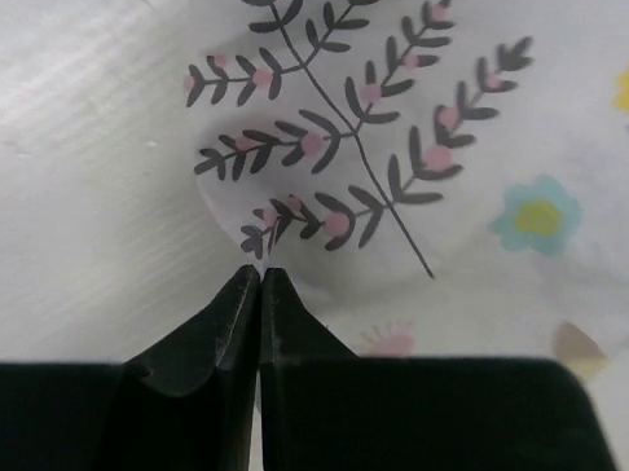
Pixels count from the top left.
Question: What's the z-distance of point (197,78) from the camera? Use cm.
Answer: From where the picture was taken, point (197,78) is about 15.2 centimeters away.

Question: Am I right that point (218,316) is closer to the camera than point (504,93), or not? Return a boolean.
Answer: True

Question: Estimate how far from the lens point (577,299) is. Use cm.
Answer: The depth of point (577,299) is 17.9 centimeters.

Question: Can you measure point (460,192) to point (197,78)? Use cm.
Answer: The real-world distance between point (460,192) and point (197,78) is approximately 8.9 centimeters.

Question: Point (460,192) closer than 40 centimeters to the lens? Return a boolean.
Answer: True

